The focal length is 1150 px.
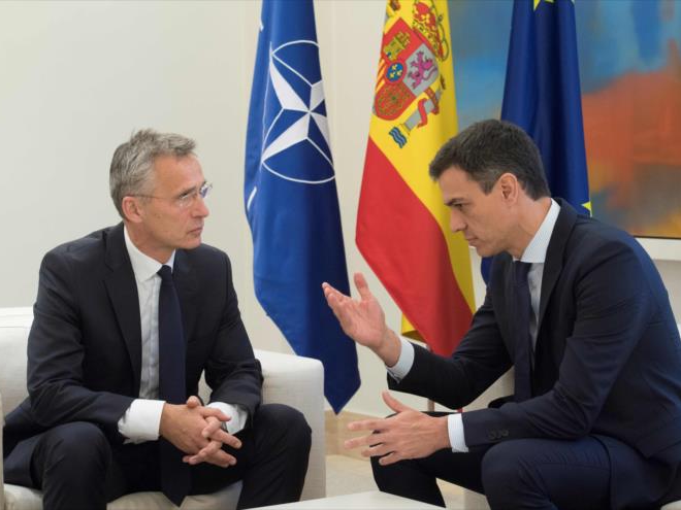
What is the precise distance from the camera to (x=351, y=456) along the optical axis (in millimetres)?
5101

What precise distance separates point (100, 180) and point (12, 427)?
2012 mm

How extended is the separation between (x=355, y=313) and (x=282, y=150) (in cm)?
112

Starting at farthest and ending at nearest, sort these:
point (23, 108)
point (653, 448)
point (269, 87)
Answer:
point (23, 108) > point (269, 87) > point (653, 448)

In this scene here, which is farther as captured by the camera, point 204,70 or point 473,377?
point 204,70

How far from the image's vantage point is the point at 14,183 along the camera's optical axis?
458 cm

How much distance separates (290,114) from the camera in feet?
12.6

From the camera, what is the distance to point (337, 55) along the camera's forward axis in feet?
17.2

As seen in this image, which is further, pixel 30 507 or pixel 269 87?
pixel 269 87

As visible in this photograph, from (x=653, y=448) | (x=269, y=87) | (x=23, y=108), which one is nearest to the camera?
(x=653, y=448)

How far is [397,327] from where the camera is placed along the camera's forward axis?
16.5 feet

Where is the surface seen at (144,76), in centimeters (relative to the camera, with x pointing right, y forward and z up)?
(-85, 498, 77)

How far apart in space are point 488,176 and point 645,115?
1.50 meters

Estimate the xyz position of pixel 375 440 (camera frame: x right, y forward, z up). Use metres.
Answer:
(0.08, 2.61, -0.42)

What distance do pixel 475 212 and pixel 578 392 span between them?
487 millimetres

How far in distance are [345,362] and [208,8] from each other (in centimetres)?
203

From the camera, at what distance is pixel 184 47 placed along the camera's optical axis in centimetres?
510

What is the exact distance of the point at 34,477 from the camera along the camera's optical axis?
112 inches

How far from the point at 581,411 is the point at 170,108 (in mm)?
2984

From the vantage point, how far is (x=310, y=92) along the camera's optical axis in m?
3.87

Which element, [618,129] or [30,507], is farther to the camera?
[618,129]

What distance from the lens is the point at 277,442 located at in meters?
2.91

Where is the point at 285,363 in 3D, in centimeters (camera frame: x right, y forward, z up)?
(-15, 319, -30)
